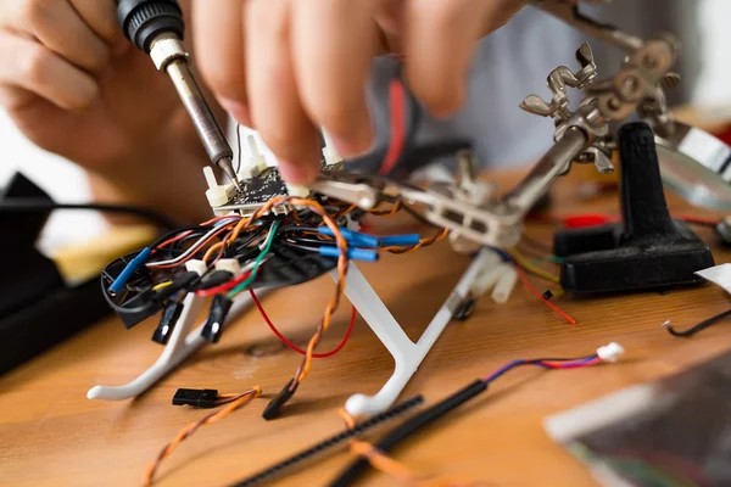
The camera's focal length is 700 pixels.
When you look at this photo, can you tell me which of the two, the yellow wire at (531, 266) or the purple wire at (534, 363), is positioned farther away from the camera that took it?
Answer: the yellow wire
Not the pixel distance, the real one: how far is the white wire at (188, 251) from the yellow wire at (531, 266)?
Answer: about 0.16 m
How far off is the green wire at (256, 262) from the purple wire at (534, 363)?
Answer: about 0.11 m
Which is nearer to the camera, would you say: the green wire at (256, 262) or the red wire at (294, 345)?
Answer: the green wire
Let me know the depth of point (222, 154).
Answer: about 0.28 m
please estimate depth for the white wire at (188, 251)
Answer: about 0.28 m
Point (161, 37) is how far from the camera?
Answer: about 0.30 m
